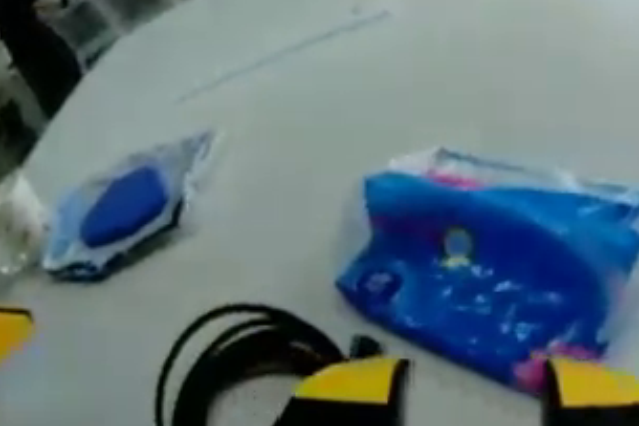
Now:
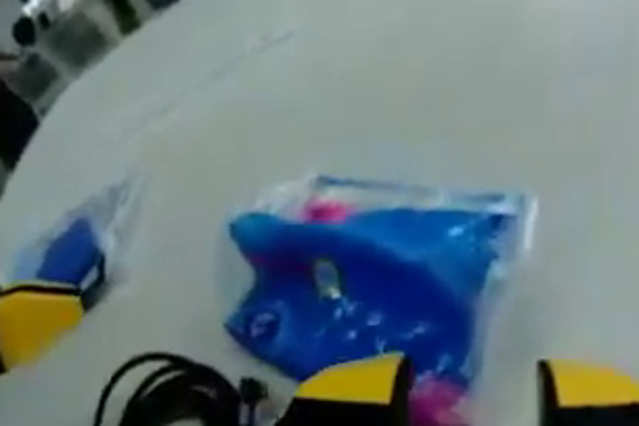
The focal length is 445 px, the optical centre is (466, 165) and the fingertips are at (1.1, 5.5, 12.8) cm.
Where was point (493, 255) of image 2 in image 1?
out of view
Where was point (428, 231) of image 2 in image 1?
[565, 211]
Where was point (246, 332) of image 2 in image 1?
[359, 290]
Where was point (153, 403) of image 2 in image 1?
[231, 358]
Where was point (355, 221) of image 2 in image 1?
[494, 193]
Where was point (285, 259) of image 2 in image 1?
[411, 222]
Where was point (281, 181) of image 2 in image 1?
[404, 151]
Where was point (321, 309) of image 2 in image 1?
[448, 274]
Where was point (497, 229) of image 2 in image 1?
[626, 217]
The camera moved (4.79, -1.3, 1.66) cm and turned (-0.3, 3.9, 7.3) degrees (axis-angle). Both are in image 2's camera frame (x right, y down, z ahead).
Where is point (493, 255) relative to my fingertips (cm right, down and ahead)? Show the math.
In image 1: out of view, so can't triangulate
Depth by eye ≈ 15.9 cm
Right of the camera = (x - centre x) × depth / focal length = (493 - 466) × 15.9 / 445 = 1.0 cm
Down from the camera = (y - centre y) × depth / focal length = (255 - 165) × 15.9 / 445 = 3.2 cm
From the fingertips = (right, down, depth) - fingertips = (1.0, 3.2, 15.9) - (1.1, 5.5, 12.8) = (-0.1, -2.3, 3.1) cm
Is that point where the fingertips would close? no
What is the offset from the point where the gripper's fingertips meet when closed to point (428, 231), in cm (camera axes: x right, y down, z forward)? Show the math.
In image 1: (565, 211)
Lens distortion: small
Without the rotation = (565, 211) rotated by (0.3, -3.9, -7.3) degrees = (538, 197)
Shift in x = 538 - 428 = 110 px
Pixels from centre = 538 - 466 = 72 px
Depth = (focal length × move right - pixels from centre × move ahead) / shift = (445 × 4.79 - 72 × 1.66) / 110 = (2131.55 - 119.52) / 110 = 2012.03 / 110 = 18.3 cm
Right of the camera = (x - centre x) × depth / focal length = (428 - 466) × 18.3 / 445 = -1.6 cm
Down from the camera = (y - centre y) × depth / focal length = (231 - 165) × 18.3 / 445 = 2.7 cm
From the fingertips = (right, down, depth) - fingertips = (-1.6, 2.7, 18.3) - (1.1, 5.5, 12.8) = (-2.7, -2.8, 5.5) cm
Is that point where the fingertips would close? no
